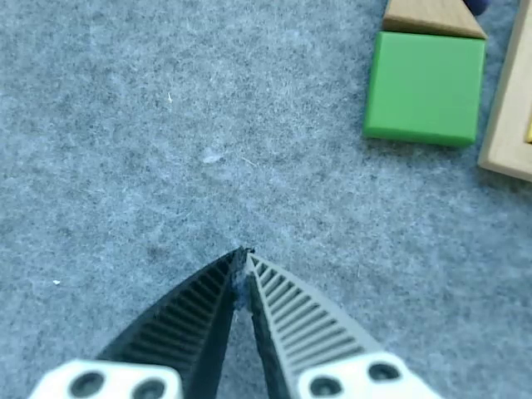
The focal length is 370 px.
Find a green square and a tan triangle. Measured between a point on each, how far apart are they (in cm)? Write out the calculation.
Green square: at (426, 85), depth ≈ 12.2 cm
Tan triangle: at (431, 17), depth ≈ 12.4 cm
Offset in the image plane ≈ 2.3 cm
Depth offset = 12.4 - 12.2 = 0.2 cm
Distance = √(offset in the image plane² + depth offset²) = √(2.3² + 0.2²) = 2.3 cm
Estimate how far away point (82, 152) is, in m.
0.143
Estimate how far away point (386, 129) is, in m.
0.122
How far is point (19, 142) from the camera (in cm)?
14.7
